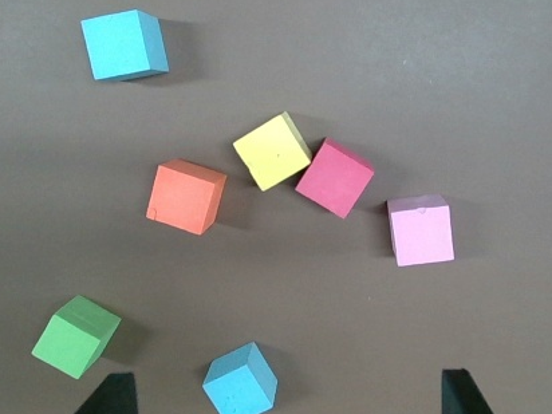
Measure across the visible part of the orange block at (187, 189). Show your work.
Physical size ≈ 7.0 cm
Edge pixels: (175, 226), (195, 165)
Size in the image = sqrt((195 - 175)^2 + (226 - 165)^2) = 64 px
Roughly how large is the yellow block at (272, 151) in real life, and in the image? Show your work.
Physical size ≈ 6.3 cm
Edge pixels: (248, 167), (301, 135)
Size in the image = sqrt((301 - 248)^2 + (167 - 135)^2) = 62 px
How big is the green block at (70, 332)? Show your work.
Physical size ≈ 6.8 cm
Edge pixels: (49, 320), (102, 351)
Size in the image = sqrt((102 - 49)^2 + (351 - 320)^2) = 61 px
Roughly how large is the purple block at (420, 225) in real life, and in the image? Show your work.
Physical size ≈ 7.5 cm
Edge pixels: (417, 196), (425, 263)
Size in the image = sqrt((425 - 417)^2 + (263 - 196)^2) = 67 px
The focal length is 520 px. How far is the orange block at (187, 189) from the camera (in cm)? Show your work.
Depth = focal length * physical size / size in the image = 520 * 7.0 / 64 = 56.9 cm
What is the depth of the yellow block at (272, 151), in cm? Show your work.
Depth = focal length * physical size / size in the image = 520 * 6.3 / 62 = 52.8 cm
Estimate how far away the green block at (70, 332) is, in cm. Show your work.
Depth = focal length * physical size / size in the image = 520 * 6.8 / 61 = 58.0 cm
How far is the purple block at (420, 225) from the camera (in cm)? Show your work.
Depth = focal length * physical size / size in the image = 520 * 7.5 / 67 = 58.2 cm
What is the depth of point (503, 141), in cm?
57.6
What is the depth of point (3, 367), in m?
0.651
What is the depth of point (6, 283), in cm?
62.9
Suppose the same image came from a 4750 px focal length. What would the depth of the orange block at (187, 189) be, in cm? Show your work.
Depth = focal length * physical size / size in the image = 4750 * 7.0 / 64 = 519.5 cm
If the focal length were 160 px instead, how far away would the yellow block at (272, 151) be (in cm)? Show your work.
Depth = focal length * physical size / size in the image = 160 * 6.3 / 62 = 16.3 cm
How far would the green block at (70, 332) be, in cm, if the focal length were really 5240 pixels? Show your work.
Depth = focal length * physical size / size in the image = 5240 * 6.8 / 61 = 584.1 cm
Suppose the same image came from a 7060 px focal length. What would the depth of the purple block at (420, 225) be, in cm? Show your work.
Depth = focal length * physical size / size in the image = 7060 * 7.5 / 67 = 790.3 cm
